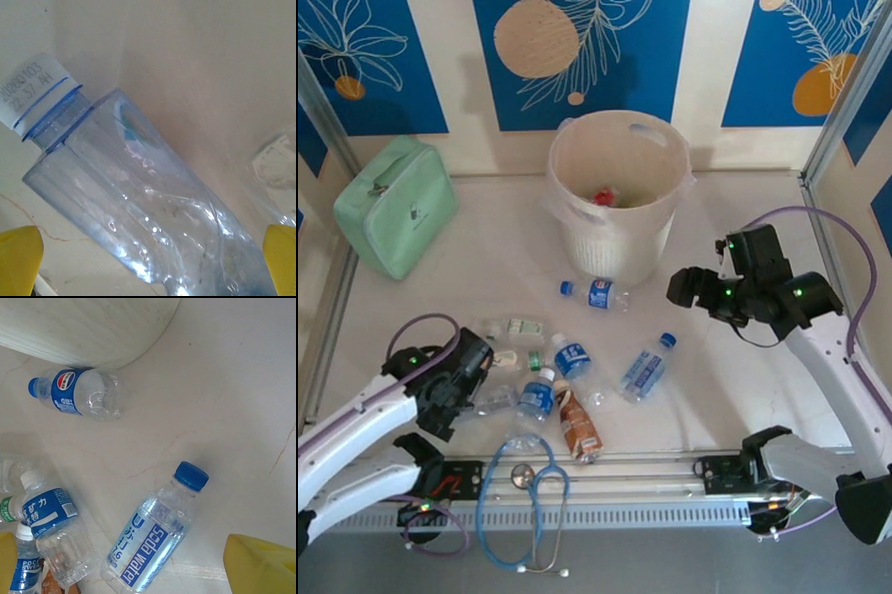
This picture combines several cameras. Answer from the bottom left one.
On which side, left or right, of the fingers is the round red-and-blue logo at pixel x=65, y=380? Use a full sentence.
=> For alignment with the round red-and-blue logo at pixel x=65, y=380, the direction of travel is left.
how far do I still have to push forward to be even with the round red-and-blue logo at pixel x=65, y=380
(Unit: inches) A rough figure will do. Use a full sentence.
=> Measured along the approach axis, the fingertips are short of the round red-and-blue logo at pixel x=65, y=380 by 10 inches.
